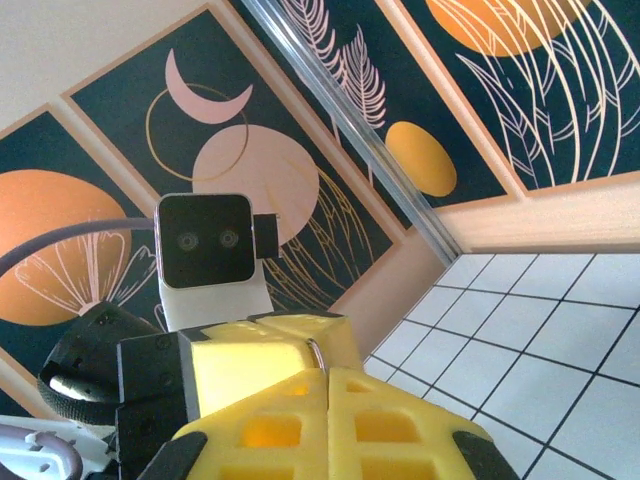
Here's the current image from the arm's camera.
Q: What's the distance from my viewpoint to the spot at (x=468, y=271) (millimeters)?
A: 789 mm
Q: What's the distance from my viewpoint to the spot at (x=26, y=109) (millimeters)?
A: 654 mm
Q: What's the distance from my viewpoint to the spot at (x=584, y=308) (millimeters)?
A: 517 mm
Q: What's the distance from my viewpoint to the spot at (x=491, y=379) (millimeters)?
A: 530 mm
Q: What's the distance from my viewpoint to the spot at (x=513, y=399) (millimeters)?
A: 481 mm
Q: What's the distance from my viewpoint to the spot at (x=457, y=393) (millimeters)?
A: 549 mm
